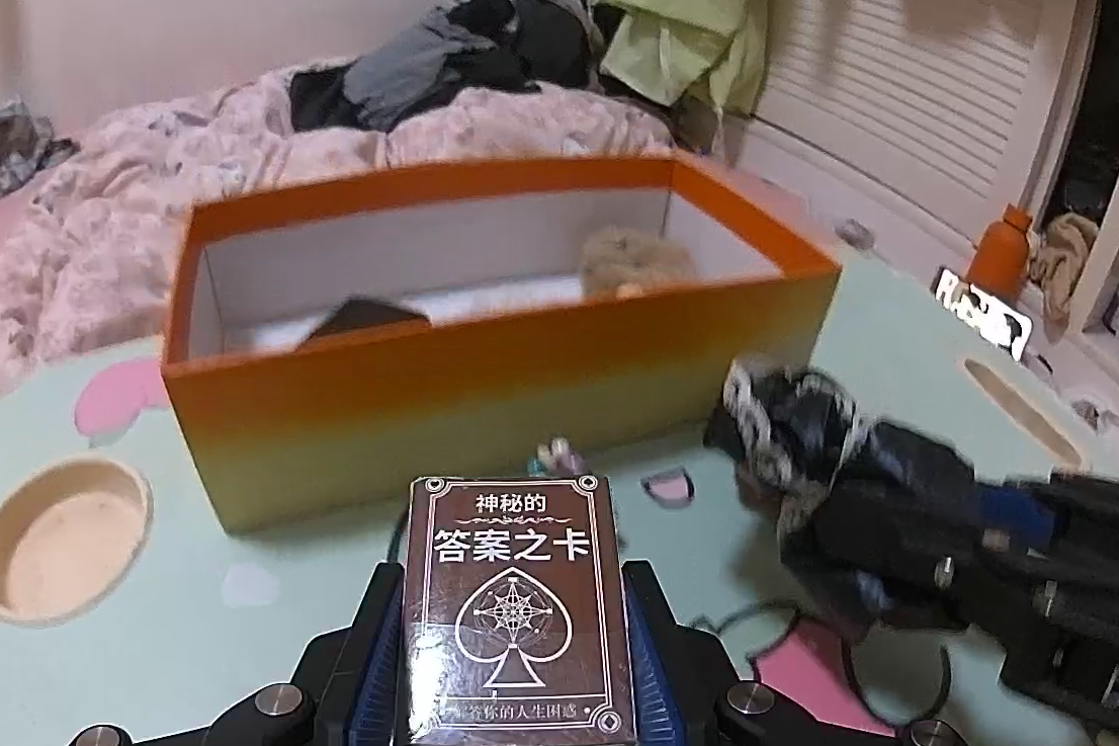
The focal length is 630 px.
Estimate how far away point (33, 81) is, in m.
0.915
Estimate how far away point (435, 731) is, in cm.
9.2
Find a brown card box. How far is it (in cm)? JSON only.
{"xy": [515, 670], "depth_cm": 9.7}
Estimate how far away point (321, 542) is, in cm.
19.1
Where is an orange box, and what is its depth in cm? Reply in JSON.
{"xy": [290, 428], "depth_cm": 17.0}
